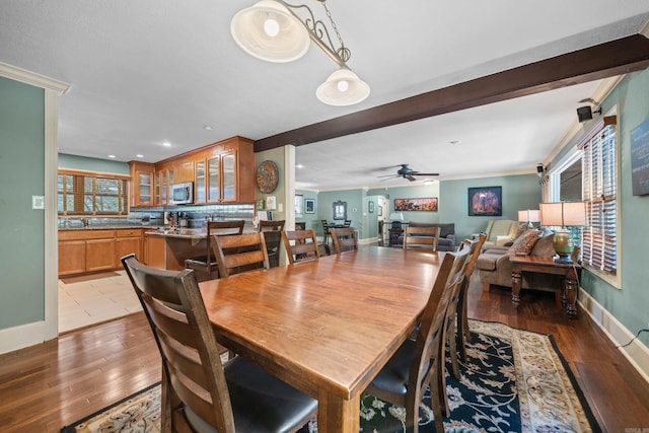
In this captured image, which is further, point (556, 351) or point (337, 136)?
point (337, 136)

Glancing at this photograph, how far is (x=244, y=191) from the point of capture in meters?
3.93

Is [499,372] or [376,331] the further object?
[499,372]

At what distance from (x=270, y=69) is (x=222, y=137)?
2.11 m

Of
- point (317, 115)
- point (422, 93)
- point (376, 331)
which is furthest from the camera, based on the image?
point (317, 115)

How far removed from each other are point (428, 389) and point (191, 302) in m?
1.66

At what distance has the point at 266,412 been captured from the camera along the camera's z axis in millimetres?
827

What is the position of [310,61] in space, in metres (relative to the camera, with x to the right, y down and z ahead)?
(-0.10, -1.19, 1.94)

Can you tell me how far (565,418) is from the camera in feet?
4.35

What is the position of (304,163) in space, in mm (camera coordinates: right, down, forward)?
(-451, -1204, 5793)

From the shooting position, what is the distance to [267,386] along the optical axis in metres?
0.94

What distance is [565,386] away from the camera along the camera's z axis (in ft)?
5.12

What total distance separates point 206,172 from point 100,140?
156 cm

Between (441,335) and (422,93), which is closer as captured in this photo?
(441,335)

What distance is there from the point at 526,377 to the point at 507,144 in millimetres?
3830

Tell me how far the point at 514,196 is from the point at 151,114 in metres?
8.09

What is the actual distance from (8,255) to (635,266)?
195 inches

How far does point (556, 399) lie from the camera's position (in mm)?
1468

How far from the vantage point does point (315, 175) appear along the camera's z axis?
742 centimetres

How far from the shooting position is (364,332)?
772 millimetres

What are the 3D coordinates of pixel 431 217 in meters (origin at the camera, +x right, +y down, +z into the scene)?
(3.97, 0.04, 9.41)

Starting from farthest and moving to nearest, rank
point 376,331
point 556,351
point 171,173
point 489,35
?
1. point 171,173
2. point 556,351
3. point 489,35
4. point 376,331

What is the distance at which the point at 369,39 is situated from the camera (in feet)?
5.60
